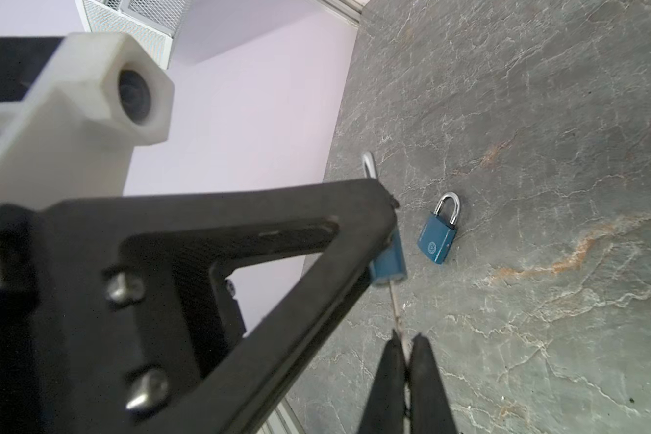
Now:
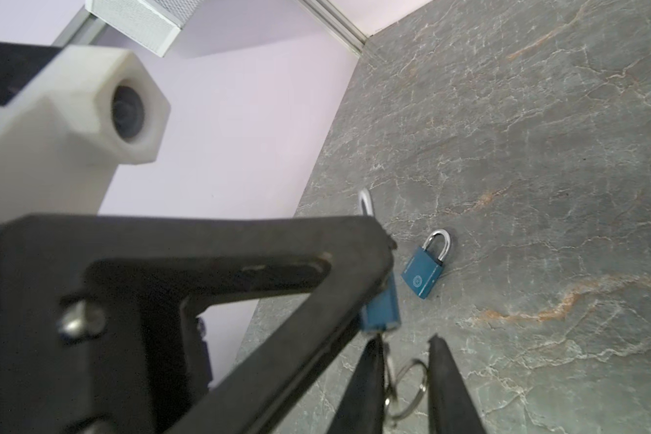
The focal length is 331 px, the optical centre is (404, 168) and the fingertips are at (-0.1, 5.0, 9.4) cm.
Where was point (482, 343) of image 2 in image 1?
[500, 301]
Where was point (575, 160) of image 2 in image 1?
[580, 95]
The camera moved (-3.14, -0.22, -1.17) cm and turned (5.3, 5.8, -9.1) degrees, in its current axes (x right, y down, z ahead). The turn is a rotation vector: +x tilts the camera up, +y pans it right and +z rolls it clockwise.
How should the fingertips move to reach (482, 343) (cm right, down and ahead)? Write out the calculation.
In image 1: (500, 301)
Lens distortion: small
With the camera's turn undone = (500, 301) rotated by (-5.3, -5.8, 9.1) degrees = (443, 346)
Shift in x = 443 − 482 = -39 px
Pixels from centre = 443 − 404 = 39 px
Depth = (focal length × move right − pixels from centre × move ahead) ÷ shift = (331 × (-3.14) − 39 × (-1.17)) ÷ (-39) = (-1039.34 − (-45.63)) ÷ (-39) = -993.71 ÷ (-39) = 25.5 cm
Right of the camera ≈ 6.0 cm
Down from the camera ≈ 12.6 cm
Offset = (right, down, depth) − fingertips = (6.0, 12.6, 25.5) − (-0.1, 5.0, 9.4) = (6.1, 7.6, 16.1) cm
Is that point where the fingertips would close? no
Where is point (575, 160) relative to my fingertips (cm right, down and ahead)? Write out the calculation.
In image 1: (580, 95)
Lens distortion: small
With the camera's turn undone = (580, 95) rotated by (-5.3, -5.8, 9.1) degrees = (544, 153)
Shift in x = 544 − 575 = -31 px
Pixels from centre = 544 − 404 = 140 px
Depth = (focal length × move right − pixels from centre × move ahead) ÷ shift = (331 × (-3.14) − 140 × (-1.17)) ÷ (-31) = (-1039.34 − (-163.8)) ÷ (-31) = -875.54 ÷ (-31) = 28.2 cm
Right of the camera = (x − centre x) × depth ÷ focal length = (575 − 404) × 28.2 ÷ 331 = 14.6 cm
Down from the camera = (y − centre y) × depth ÷ focal length = (160 − 168) × 28.2 ÷ 331 = -0.7 cm
Offset = (right, down, depth) − fingertips = (14.6, -0.7, 28.2) − (-0.1, 5.0, 9.4) = (14.7, -5.7, 18.8) cm
Is that point where the fingertips would close? no
